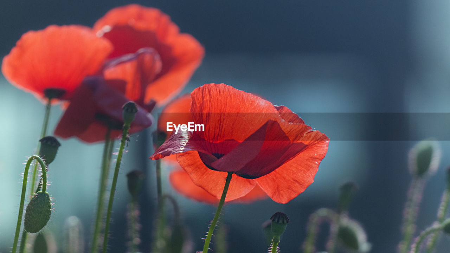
Any idea how wide the poppy petal located at (97, 112) is? No need to be exact.
about 5 centimetres
How long is the green seed pod located at (38, 212)? No need to be exact.
about 2 centimetres
what depth is the veined petal located at (296, 170) at
No need to be exact.
about 29 centimetres
how wide would u say the green seed pod located at (38, 212) is
No need to be exact.
about 1 centimetre
The green seed pod located at (38, 212) or the poppy petal located at (97, 112): which one is nearer the camera?
the green seed pod
